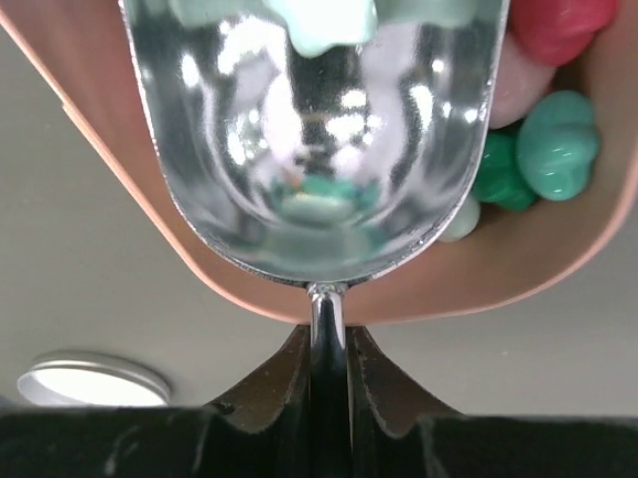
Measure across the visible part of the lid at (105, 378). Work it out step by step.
Real size ≈ 8.5 cm
Opposite edges: (19, 378), (163, 378)
Apparent size = 163 - 19 = 144 px
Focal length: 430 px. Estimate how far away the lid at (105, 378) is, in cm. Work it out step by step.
Depth = focal length × real size / apparent size = 430 × 8.5 / 144 = 25.4 cm
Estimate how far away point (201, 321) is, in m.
0.211
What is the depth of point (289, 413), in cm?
7.4
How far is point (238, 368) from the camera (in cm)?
25.0
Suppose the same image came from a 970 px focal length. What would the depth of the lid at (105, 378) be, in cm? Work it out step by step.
Depth = focal length × real size / apparent size = 970 × 8.5 / 144 = 57.3 cm
